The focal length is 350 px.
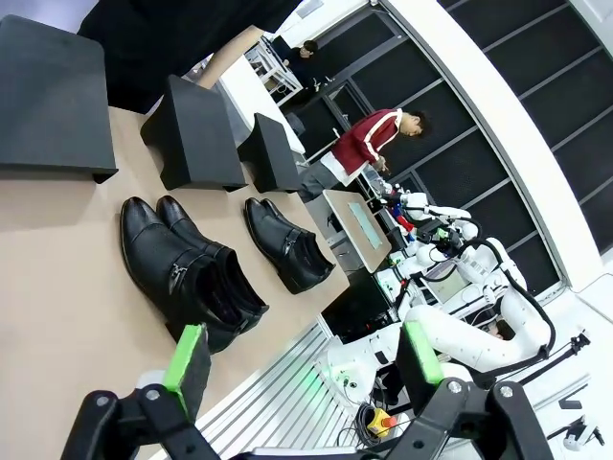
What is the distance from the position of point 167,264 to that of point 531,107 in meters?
4.476

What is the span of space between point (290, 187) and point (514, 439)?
3.384ft

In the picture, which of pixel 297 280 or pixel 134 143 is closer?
pixel 134 143

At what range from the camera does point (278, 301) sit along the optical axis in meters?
0.776

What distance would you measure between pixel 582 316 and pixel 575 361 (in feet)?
2.804

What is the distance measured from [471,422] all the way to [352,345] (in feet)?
3.280

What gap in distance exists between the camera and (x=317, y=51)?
461.1 centimetres

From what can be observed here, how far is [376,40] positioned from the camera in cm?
425.5

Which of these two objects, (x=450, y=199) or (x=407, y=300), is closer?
(x=407, y=300)

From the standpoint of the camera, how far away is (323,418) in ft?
2.904

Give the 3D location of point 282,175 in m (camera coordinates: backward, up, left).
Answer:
(-1.045, 0.181, 0.071)

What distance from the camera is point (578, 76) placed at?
303.7 cm

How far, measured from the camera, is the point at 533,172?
3491 millimetres

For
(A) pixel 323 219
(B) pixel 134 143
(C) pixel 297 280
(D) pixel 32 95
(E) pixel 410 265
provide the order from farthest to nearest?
(A) pixel 323 219, (E) pixel 410 265, (C) pixel 297 280, (B) pixel 134 143, (D) pixel 32 95

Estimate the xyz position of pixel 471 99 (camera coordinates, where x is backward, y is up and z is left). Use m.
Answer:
(-3.716, 1.677, -2.047)

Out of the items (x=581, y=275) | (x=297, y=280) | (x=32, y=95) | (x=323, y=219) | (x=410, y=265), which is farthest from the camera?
(x=581, y=275)

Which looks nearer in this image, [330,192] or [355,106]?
[330,192]

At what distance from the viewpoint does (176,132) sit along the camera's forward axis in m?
0.625

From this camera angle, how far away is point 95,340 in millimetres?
356

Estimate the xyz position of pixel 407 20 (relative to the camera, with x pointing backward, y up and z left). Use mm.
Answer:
(-3887, 2869, -1365)

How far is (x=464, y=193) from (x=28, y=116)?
181.19 inches

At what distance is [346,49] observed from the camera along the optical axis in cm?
445.0

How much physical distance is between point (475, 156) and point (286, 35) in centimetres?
309.0
